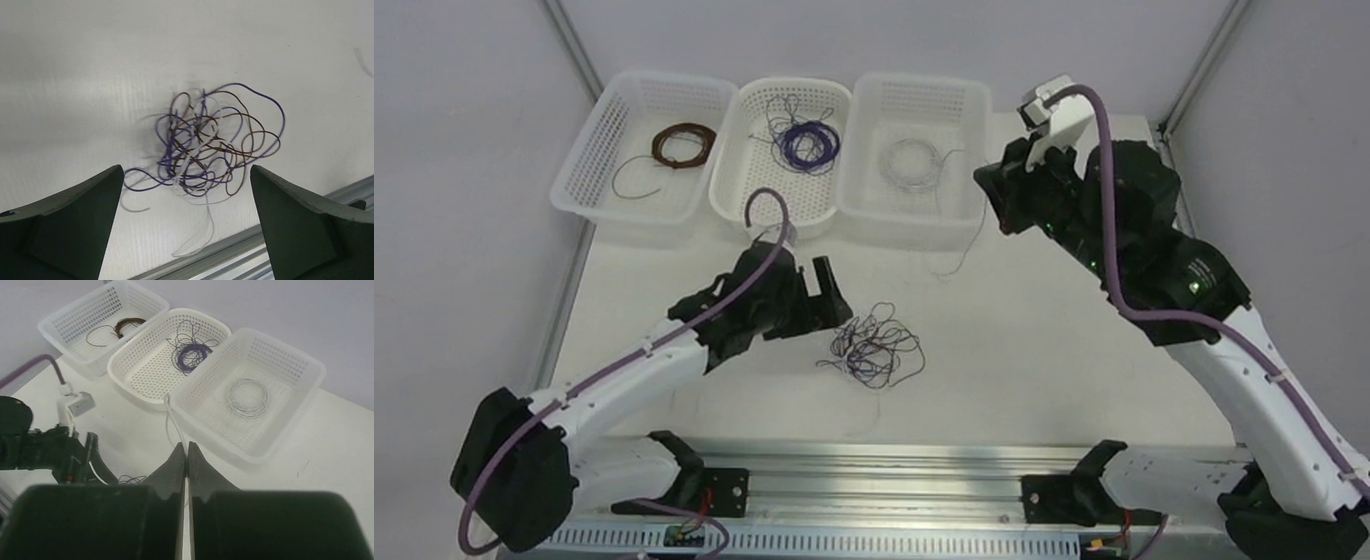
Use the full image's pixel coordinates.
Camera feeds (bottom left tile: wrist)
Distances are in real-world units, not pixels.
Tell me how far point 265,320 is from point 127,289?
514mm

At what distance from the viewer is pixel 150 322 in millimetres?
697

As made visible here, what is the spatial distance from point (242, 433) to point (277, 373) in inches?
9.18

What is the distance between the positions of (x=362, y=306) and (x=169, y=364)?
506mm

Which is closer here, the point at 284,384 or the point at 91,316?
the point at 284,384

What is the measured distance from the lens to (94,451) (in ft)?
1.197

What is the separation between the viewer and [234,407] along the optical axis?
652mm

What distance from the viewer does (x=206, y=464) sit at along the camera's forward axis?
0.344 feet

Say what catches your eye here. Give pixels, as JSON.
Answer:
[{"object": "thin white wire", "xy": [173, 422]}]

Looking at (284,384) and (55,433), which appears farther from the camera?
(284,384)

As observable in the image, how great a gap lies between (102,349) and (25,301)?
0.787ft

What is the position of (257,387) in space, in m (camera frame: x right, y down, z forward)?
(0.199, -0.102, 0.692)

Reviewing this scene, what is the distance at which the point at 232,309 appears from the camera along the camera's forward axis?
0.670m

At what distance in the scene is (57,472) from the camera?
36.7 cm

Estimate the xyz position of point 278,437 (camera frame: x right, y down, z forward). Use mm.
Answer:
(191, 36, 498)

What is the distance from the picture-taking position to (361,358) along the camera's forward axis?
0.569m

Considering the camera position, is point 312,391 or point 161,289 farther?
point 161,289

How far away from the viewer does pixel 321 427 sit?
629mm
